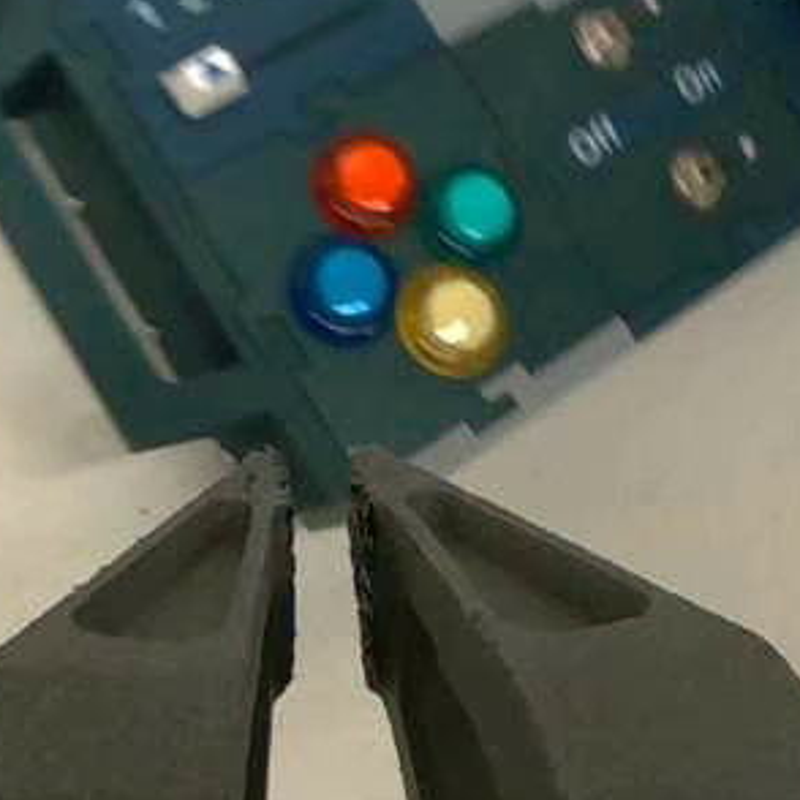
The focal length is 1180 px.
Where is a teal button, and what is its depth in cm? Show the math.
Location: (477, 219)
Edges: (474, 170), (474, 259)
Apparent span = 259 − 170 = 89 px
True span ≈ 2.7 cm
Depth = focal length × true span / apparent span = 1180 × 2.7 / 89 = 35.8 cm
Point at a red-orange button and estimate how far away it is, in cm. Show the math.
Location: (365, 180)
Edges: (314, 185), (412, 185)
Apparent span = 412 − 314 = 98 px
True span ≈ 2.8 cm
Depth = focal length × true span / apparent span = 1180 × 2.8 / 98 = 33.7 cm
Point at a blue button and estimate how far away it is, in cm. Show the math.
Location: (341, 281)
Edges: (292, 293), (393, 293)
Apparent span = 393 − 292 = 101 px
True span ≈ 2.8 cm
Depth = focal length × true span / apparent span = 1180 × 2.8 / 101 = 32.7 cm
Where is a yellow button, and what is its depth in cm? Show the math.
Location: (447, 314)
Edges: (453, 268), (453, 376)
Apparent span = 376 − 268 = 108 px
True span ≈ 3.1 cm
Depth = focal length × true span / apparent span = 1180 × 3.1 / 108 = 33.9 cm
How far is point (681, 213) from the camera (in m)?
0.370
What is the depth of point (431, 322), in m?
0.334
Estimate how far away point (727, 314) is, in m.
0.464
